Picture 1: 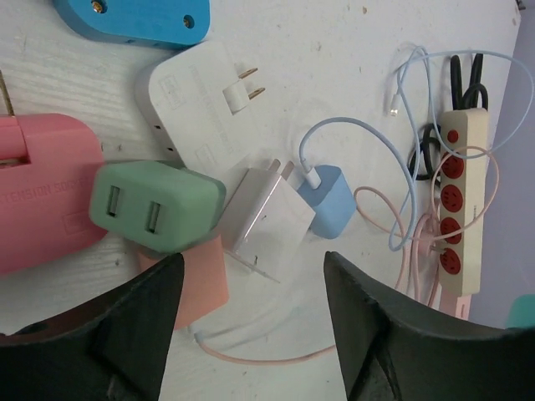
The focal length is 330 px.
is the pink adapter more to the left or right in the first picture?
left
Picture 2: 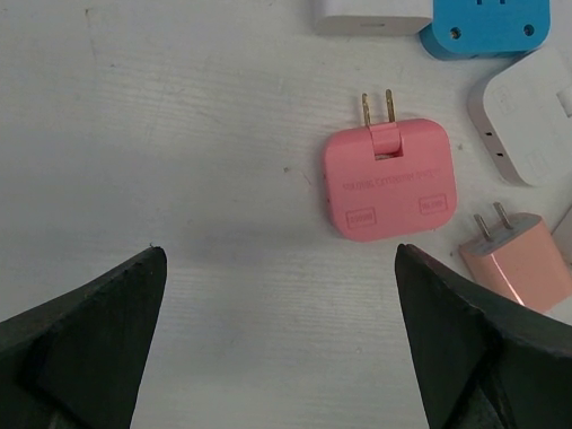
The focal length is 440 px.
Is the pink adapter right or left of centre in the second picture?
right
